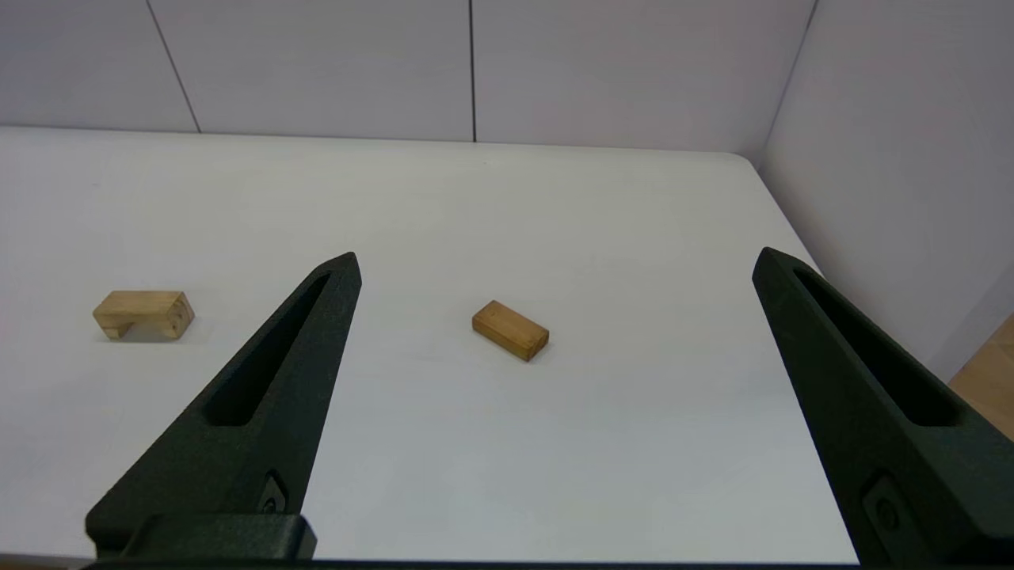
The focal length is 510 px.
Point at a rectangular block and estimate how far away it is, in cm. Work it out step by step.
Position in the image: (501, 325)
Edges: (477, 312), (541, 348)
Apparent span = √((541 − 477)² + (348 − 312)²) = 73 px
Real span ≈ 6.4 cm
Distance from the camera = focal length × real span ÷ apparent span = 510 × 6.4 ÷ 73 = 44.7 cm
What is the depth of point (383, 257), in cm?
52.1
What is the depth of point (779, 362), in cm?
41.8
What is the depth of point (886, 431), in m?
0.077
